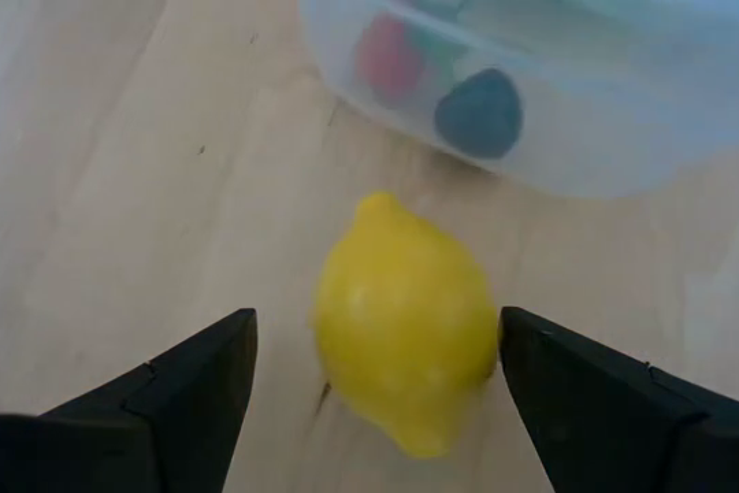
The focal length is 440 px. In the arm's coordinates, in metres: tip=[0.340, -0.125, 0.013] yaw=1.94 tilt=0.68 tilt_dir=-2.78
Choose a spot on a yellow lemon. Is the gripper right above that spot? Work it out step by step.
Yellow lemon: pixel (404, 322)
Going straight down, the gripper lands at: (366, 328)
Error right in the picture ≈ 0.007 m
Error up in the picture ≈ -0.003 m
Picture right, in the arm's axes = (cos(yaw), sin(yaw)) = (cos(1.94), sin(1.94)) = (-0.361, 0.933)
Picture up, in the arm's axes = (-sin(yaw), cos(yaw)) = (-0.933, -0.361)
Move = error right × picture right + error up × picture up = 0.007 × (-0.361, 0.933) + (-0.003) × (-0.933, -0.361) = (0.000, 0.008) m
Goal = tip + move = (0.340, -0.125) + (0.000, 0.008) = (0.340, -0.117) m
Length of the move = √(0.000² + 0.008²) = 0.008 m
Lined up (within 0.02 m)? 0.008 < 0.02, so yes
